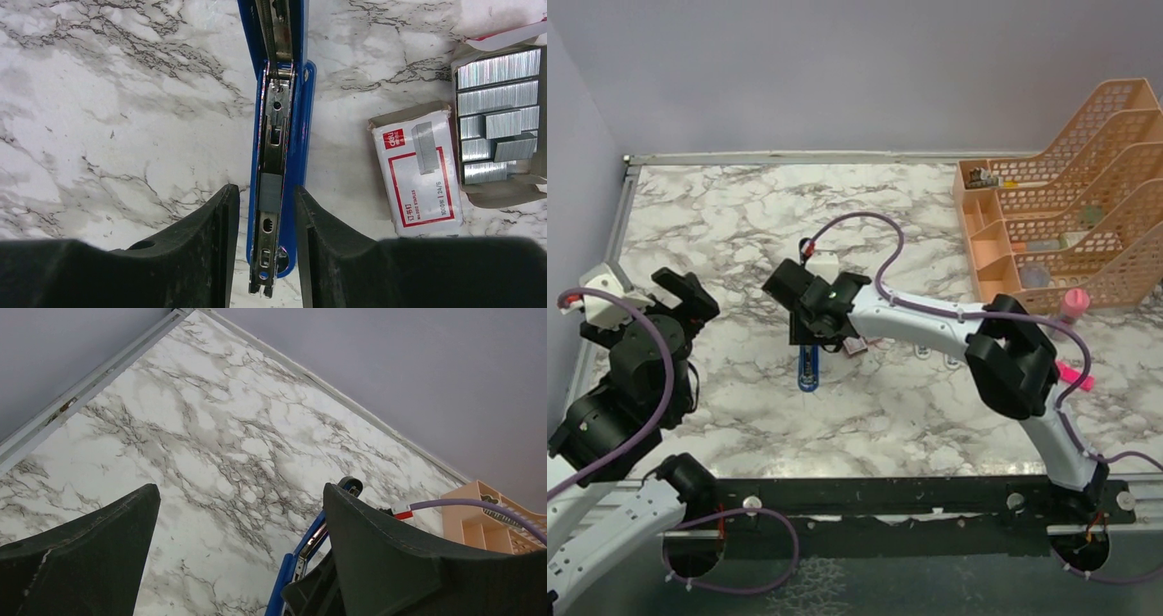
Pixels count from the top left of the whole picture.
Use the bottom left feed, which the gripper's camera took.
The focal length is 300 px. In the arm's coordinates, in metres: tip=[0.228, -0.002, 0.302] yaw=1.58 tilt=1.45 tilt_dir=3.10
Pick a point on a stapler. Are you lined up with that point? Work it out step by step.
Stapler: pixel (294, 564)
Where the gripper would land if lowered vertically: (157, 584)
Gap right in the image ~ 0.186 m
Gap up in the image ~ 0.035 m
Image right, in the arm's axes = (cos(yaw), sin(yaw)) = (cos(1.58), sin(1.58)) = (-0.009, 1.000)
Image up, in the arm's axes = (-sin(yaw), cos(yaw)) = (-1.000, -0.009)
Move = gap right * image right + gap up * image up = 0.186 * (-0.009, 1.000) + 0.035 * (-1.000, -0.009) = (-0.037, 0.186) m
New position = tip + move = (0.228, -0.002) + (-0.037, 0.186) = (0.191, 0.184) m
Length of the move = sqrt((-0.037)**2 + 0.186**2) = 0.190 m
Lined up (within 0.02 m)? 0.190 >= 0.02, so no
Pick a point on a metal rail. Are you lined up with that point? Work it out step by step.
Metal rail: pixel (69, 404)
Where the gripper would land if lowered vertically: (157, 584)
Gap right in the image ~ -0.171 m
Gap up in the image ~ 0.245 m
Image right, in the arm's axes = (cos(yaw), sin(yaw)) = (cos(1.58), sin(1.58)) = (-0.009, 1.000)
Image up, in the arm's axes = (-sin(yaw), cos(yaw)) = (-1.000, -0.009)
Move = gap right * image right + gap up * image up = -0.171 * (-0.009, 1.000) + 0.245 * (-1.000, -0.009) = (-0.243, -0.173) m
New position = tip + move = (0.228, -0.002) + (-0.243, -0.173) = (-0.015, -0.175) m
Length of the move = sqrt((-0.243)**2 + (-0.173)**2) = 0.298 m
Lined up (within 0.02 m)? 0.298 >= 0.02, so no
